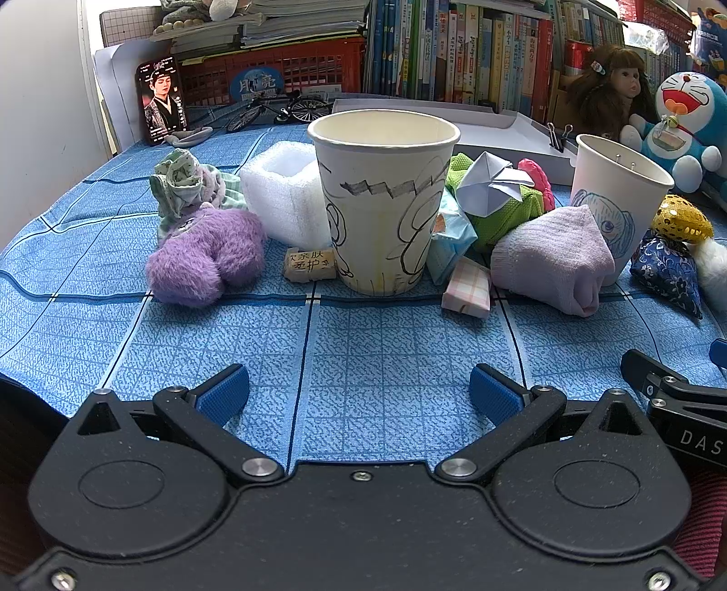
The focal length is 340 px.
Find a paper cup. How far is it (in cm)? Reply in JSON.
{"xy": [382, 161], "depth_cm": 13.3}
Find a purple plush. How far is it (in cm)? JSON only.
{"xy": [213, 247], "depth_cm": 18.5}
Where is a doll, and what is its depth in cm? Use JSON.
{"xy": [612, 89], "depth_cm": 40.4}
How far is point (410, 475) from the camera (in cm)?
5.8
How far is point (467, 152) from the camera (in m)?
0.29
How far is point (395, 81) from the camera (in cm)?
52.1
